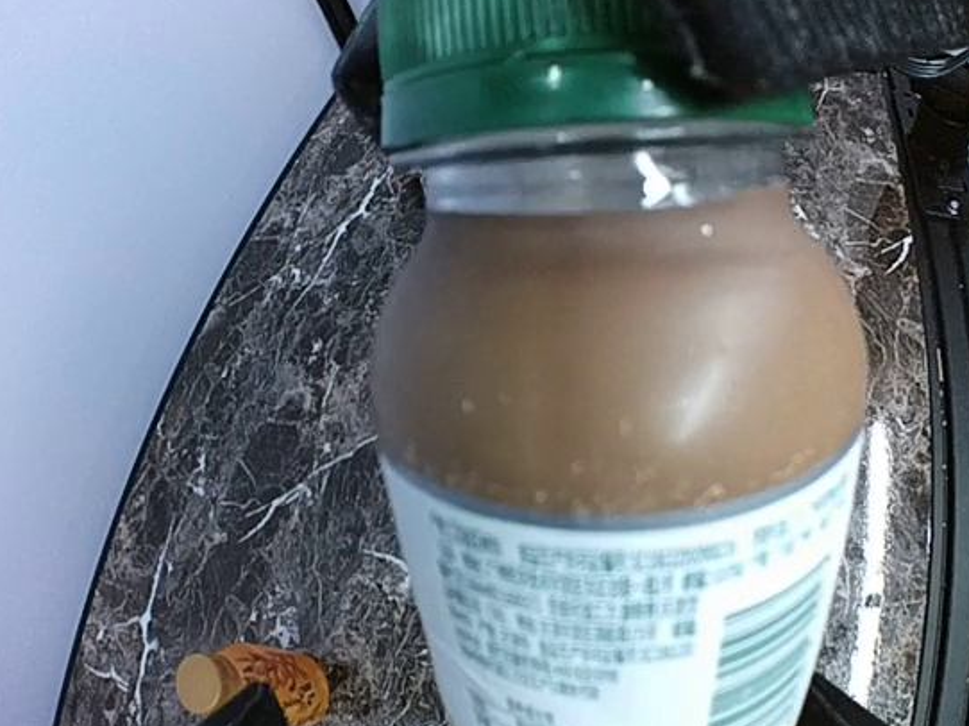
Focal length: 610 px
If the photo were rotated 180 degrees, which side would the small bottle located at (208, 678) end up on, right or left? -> right
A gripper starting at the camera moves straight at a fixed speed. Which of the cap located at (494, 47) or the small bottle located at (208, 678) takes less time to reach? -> the cap
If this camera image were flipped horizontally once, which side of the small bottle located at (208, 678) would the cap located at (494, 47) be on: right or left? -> left
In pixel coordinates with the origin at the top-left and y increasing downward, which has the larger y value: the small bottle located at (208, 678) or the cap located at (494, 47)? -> the small bottle
